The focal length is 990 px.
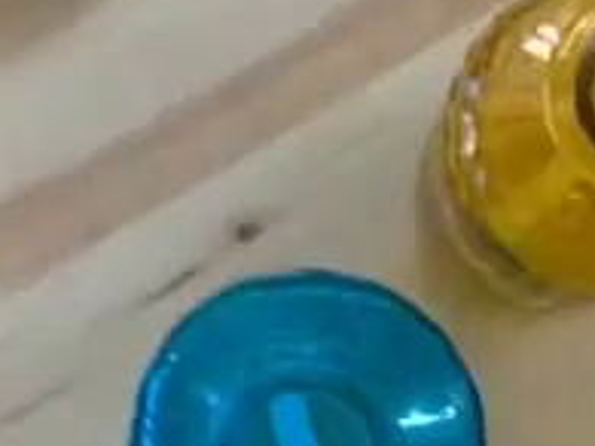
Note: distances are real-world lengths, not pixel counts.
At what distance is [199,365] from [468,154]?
0.208 feet

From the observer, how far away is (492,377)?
0.255 meters

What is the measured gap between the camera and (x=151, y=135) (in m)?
0.266

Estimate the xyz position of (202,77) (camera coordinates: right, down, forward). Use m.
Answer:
(-0.026, -0.038, 0.269)

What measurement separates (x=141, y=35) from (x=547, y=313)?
129mm

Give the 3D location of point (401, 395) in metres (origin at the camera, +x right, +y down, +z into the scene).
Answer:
(0.017, 0.029, 0.167)

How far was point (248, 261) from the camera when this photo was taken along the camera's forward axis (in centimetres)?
26.0

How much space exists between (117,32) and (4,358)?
0.093 meters

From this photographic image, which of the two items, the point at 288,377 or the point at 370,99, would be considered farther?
the point at 370,99

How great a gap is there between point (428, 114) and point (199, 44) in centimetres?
6.3

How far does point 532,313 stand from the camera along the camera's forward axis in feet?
0.843

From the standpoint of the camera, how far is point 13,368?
0.840 ft

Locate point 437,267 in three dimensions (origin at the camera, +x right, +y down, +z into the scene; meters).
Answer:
(0.035, 0.012, 0.259)

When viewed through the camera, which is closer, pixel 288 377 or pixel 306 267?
pixel 288 377

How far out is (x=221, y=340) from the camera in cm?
17.0

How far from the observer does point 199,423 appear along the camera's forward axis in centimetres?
16.4

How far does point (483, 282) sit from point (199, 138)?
8.2cm

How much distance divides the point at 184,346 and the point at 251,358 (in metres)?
0.013

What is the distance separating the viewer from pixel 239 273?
26.0cm

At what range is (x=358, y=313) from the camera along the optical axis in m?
0.174
